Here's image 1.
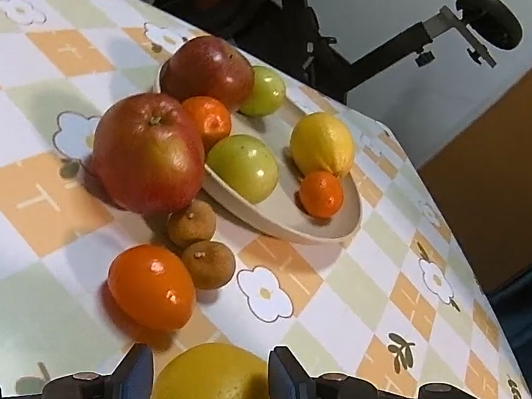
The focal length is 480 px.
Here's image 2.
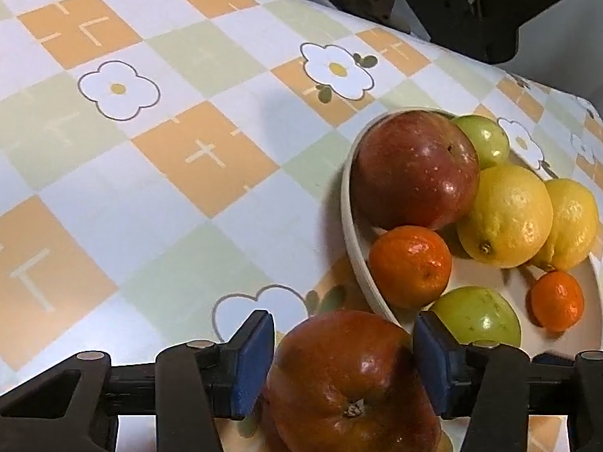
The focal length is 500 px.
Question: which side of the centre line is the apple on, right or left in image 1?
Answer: Left.

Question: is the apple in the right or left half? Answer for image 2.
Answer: Right.

